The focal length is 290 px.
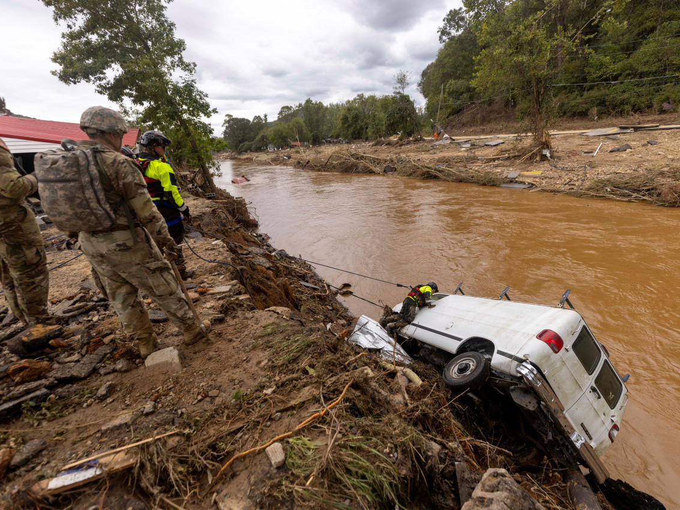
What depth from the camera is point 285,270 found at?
6.81 m

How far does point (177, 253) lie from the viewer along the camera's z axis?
4221 millimetres

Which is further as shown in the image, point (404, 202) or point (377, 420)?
point (404, 202)

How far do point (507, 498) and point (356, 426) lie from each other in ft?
2.97

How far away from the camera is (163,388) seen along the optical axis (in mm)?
2375

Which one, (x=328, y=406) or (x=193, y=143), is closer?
(x=328, y=406)

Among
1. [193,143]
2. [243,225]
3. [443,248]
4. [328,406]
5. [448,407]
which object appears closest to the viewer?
[328,406]

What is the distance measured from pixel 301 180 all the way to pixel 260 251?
18.2m

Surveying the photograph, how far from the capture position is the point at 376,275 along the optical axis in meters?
7.58

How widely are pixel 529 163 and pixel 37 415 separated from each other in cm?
1908

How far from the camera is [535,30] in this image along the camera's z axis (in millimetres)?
13357

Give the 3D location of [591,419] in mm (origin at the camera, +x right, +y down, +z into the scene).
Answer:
(2172, 1422, 2555)

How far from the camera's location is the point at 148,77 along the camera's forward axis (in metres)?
11.4

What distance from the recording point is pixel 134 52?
44.8 feet

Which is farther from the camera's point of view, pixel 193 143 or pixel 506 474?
pixel 193 143

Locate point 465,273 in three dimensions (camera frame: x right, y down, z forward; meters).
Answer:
(3.09, 0.44, 7.21)

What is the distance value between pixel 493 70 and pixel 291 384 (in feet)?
59.0

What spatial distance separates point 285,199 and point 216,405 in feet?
53.4

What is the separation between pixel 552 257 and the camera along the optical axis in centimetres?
746

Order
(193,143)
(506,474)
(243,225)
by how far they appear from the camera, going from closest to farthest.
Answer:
(506,474) → (243,225) → (193,143)

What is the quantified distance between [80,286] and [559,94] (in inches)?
1321

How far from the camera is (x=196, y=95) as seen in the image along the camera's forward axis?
12.3m

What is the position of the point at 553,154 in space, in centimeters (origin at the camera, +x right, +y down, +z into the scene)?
(1118, -525, 1544)
